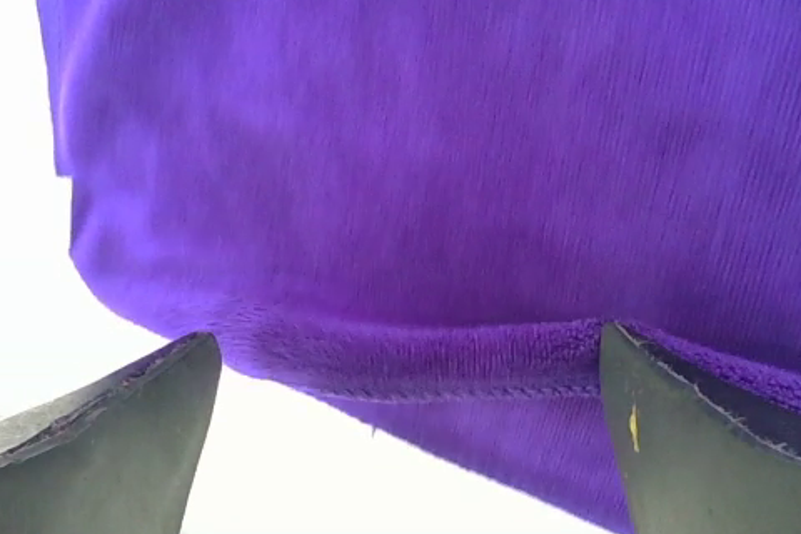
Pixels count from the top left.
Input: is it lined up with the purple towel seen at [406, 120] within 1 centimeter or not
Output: No
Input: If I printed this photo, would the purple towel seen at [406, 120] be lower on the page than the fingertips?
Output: No
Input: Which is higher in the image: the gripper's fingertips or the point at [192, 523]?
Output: The gripper's fingertips
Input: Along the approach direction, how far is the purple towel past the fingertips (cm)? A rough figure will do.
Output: 4
